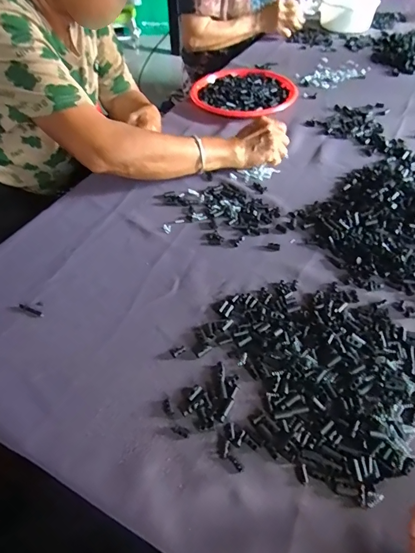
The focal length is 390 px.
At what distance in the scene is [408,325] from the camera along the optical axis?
45.1 centimetres

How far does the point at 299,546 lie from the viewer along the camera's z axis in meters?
0.314

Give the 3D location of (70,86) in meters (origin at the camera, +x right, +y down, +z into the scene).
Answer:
(-0.207, -0.286, 0.580)

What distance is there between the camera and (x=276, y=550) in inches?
12.31

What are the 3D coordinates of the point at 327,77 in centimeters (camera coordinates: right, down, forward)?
(29.8, -49.5, 95.9)

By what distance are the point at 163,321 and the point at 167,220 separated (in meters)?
0.193

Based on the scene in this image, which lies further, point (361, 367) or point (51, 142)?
point (51, 142)

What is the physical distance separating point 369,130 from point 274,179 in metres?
0.263

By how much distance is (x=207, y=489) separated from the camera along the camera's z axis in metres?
0.344

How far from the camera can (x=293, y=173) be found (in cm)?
67.8

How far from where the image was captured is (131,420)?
0.388 metres

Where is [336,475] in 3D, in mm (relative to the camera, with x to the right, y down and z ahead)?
(115, 178, 344)

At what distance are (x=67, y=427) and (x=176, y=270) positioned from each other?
235mm

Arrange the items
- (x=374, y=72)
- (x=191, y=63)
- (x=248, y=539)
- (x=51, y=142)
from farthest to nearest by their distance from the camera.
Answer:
(x=191, y=63) → (x=374, y=72) → (x=51, y=142) → (x=248, y=539)

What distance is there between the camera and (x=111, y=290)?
1.659 ft

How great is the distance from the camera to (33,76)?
565 millimetres

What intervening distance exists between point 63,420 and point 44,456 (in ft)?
0.117

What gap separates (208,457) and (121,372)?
131 mm

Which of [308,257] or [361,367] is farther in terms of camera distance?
[308,257]

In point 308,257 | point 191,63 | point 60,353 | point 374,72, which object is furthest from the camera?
point 191,63

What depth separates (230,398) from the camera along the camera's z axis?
39.7 centimetres

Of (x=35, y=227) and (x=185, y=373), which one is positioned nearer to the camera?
(x=185, y=373)

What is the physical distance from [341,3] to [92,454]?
1400 mm
